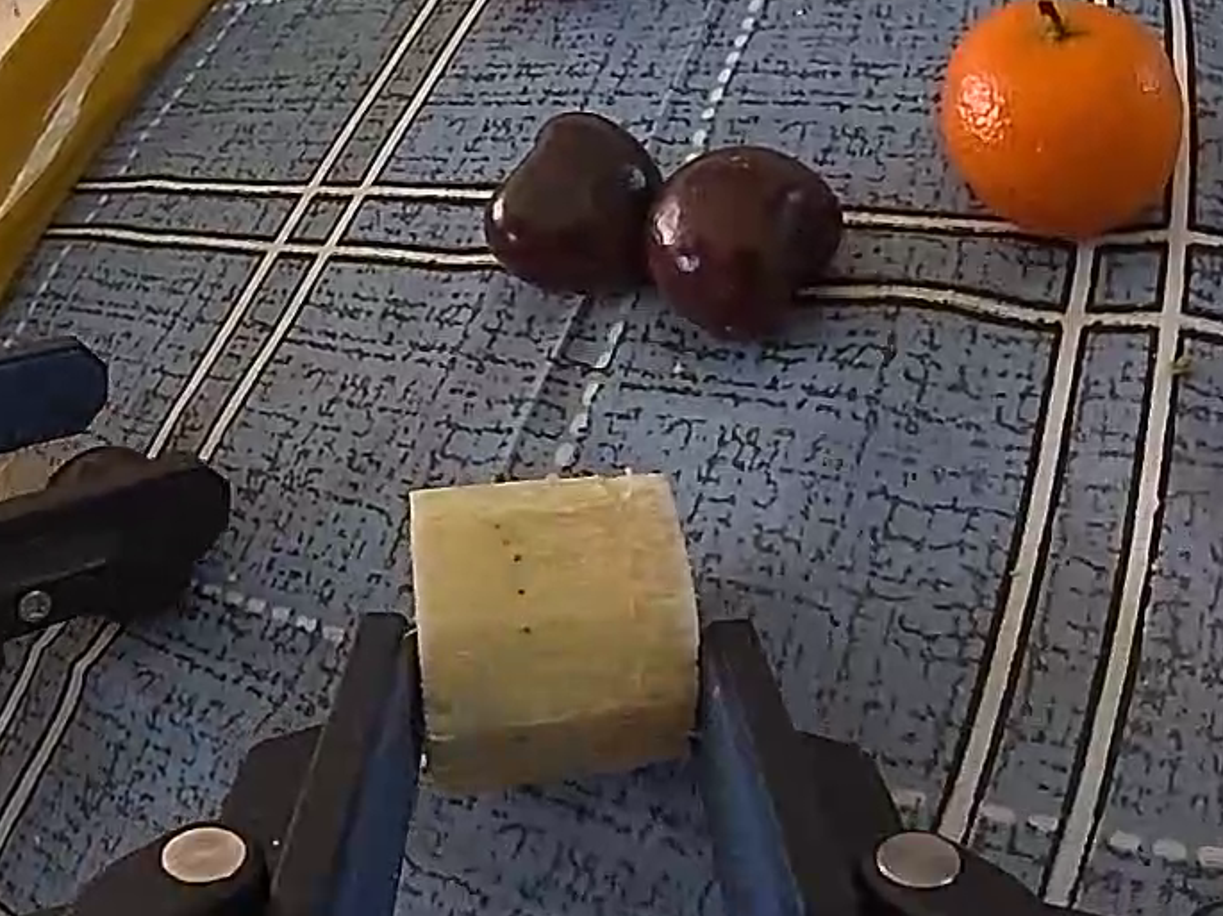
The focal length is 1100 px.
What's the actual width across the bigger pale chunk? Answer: 3.0 cm
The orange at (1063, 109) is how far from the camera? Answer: 13.8 cm
